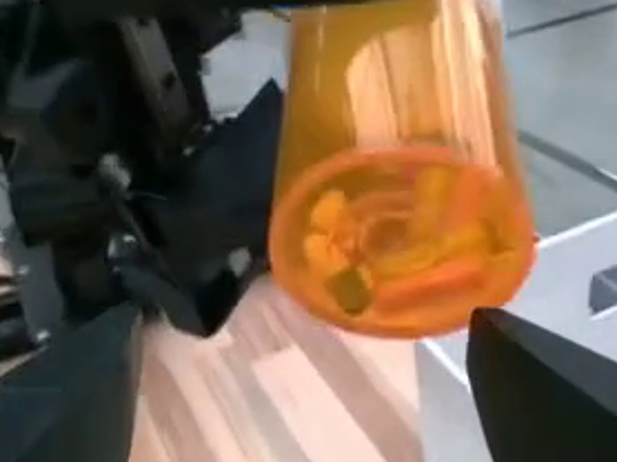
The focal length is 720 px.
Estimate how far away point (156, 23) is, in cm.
19.2
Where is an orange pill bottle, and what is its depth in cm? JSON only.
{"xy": [402, 218], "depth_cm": 11.9}
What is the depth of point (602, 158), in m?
2.66
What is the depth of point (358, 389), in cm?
55.2
